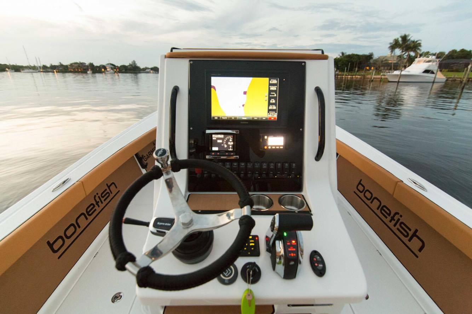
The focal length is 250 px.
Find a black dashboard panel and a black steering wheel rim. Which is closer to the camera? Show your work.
Black dashboard panel: at (248, 129), depth ≈ 108.1 cm
Black steering wheel rim: at (196, 275), depth ≈ 53.3 cm
Depths: 53.3 < 108.1
Closer: black steering wheel rim
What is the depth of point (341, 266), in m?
0.781
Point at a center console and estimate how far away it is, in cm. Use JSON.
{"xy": [270, 166], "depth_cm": 109.2}
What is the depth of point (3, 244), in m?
0.813
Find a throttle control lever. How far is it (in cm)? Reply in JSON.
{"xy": [287, 243], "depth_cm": 74.0}
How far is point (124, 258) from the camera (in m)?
0.537
